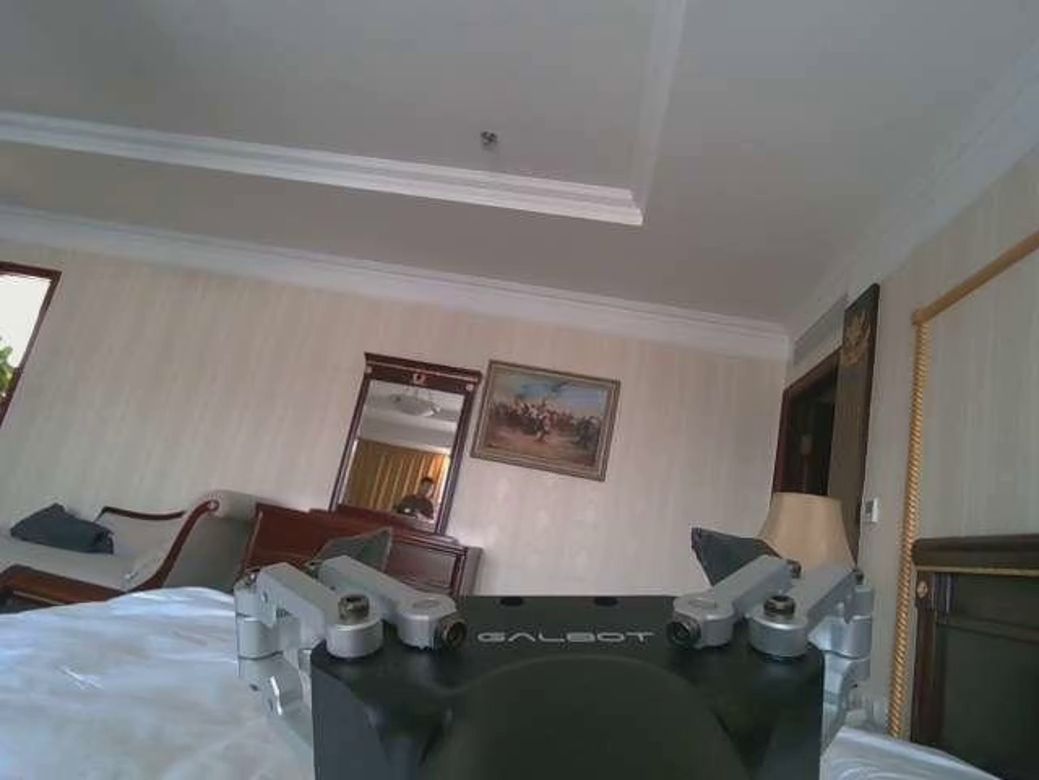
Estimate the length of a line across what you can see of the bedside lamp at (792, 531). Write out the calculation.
Physical size ≈ 26.2 cm
Endpoints: (762, 531), (843, 531)
Size in the image = 843 - 762 = 81 px
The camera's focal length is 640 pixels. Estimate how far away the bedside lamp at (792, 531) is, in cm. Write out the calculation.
Distance from the camera = focal length × physical size / size in the image = 640 × 26.2 / 81 = 207.0 cm
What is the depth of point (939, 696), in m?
1.565
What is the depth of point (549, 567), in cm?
346.7
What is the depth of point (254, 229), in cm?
380.6
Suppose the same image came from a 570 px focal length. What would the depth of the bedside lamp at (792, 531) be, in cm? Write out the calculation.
Distance from the camera = focal length × physical size / size in the image = 570 × 26.2 / 81 = 184.4 cm
